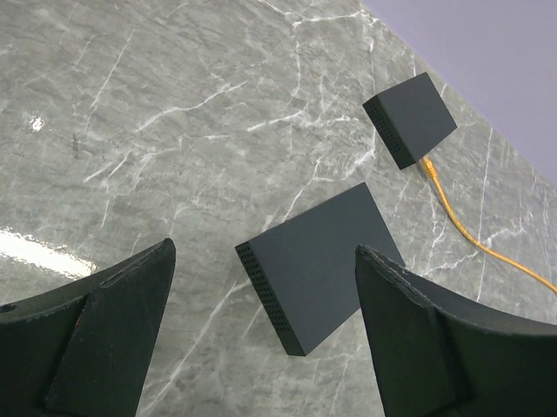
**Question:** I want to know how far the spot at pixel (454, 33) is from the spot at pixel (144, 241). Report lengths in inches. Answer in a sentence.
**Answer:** The direct distance between the spot at pixel (454, 33) and the spot at pixel (144, 241) works out to 22.2 inches.

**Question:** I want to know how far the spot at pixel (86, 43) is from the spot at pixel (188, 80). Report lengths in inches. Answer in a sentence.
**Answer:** The direct distance between the spot at pixel (86, 43) and the spot at pixel (188, 80) works out to 3.2 inches.

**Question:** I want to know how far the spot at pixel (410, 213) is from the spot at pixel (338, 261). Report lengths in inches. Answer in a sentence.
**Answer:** The direct distance between the spot at pixel (410, 213) and the spot at pixel (338, 261) works out to 6.9 inches.

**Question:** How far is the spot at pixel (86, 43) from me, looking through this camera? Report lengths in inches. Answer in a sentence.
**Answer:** Seen from the camera, the spot at pixel (86, 43) lies at a depth of 10.3 inches.

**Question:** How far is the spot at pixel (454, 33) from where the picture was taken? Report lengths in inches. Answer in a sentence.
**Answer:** The distance from the camera to the spot at pixel (454, 33) is 21.0 inches.

